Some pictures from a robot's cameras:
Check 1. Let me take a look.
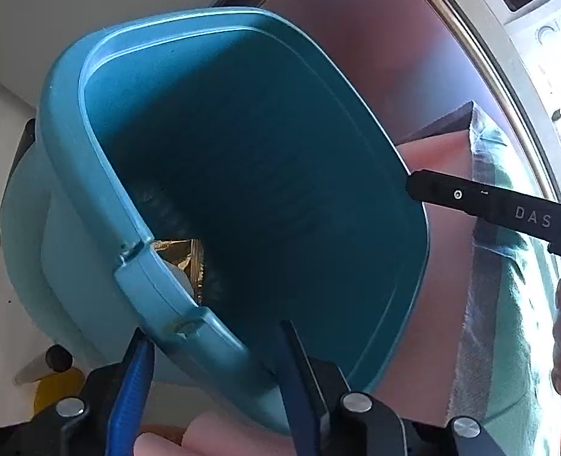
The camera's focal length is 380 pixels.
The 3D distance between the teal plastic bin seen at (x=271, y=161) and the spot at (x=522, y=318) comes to one hundred ninety millimetres.
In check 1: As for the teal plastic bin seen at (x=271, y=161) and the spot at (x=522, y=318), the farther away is the teal plastic bin seen at (x=271, y=161).
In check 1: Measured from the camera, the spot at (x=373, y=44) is five hundred thirty-two millimetres away.
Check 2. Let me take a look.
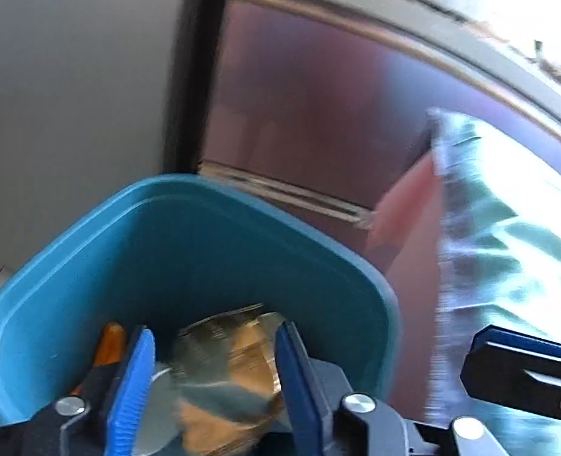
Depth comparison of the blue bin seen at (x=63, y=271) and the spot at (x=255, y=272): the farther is the spot at (x=255, y=272).
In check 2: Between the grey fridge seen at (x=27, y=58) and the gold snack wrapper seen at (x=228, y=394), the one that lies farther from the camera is the grey fridge.
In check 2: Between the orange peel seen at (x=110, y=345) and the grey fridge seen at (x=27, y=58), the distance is four hundred forty-one millimetres.
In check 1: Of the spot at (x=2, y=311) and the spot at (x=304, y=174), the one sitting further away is the spot at (x=2, y=311).
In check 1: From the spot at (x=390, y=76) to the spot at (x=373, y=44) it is sixty-one millimetres.
